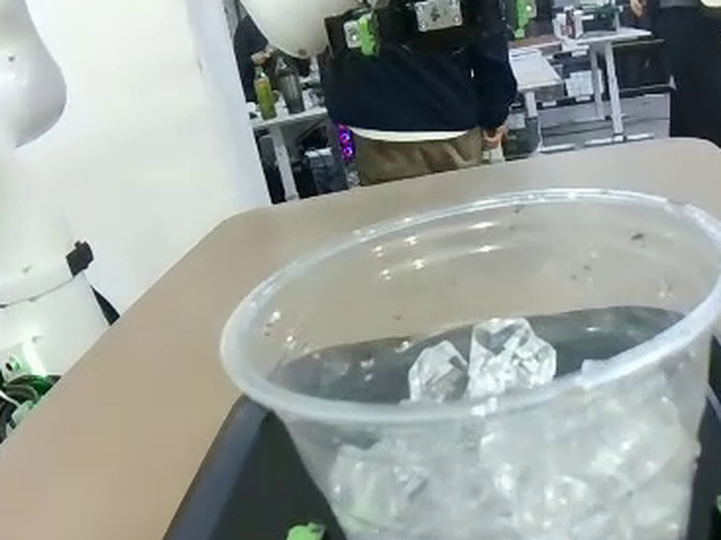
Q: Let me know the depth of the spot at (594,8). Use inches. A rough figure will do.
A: Somewhere near 177 in.
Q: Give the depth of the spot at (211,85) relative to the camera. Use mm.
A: It's about 1792 mm away.
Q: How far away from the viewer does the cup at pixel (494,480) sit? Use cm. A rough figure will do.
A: Looks like 10 cm.
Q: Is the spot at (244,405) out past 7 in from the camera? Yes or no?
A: yes
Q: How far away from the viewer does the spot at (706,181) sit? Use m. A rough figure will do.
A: Maybe 0.55 m.
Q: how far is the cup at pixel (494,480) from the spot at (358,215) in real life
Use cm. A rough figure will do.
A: Best guess: 63 cm.
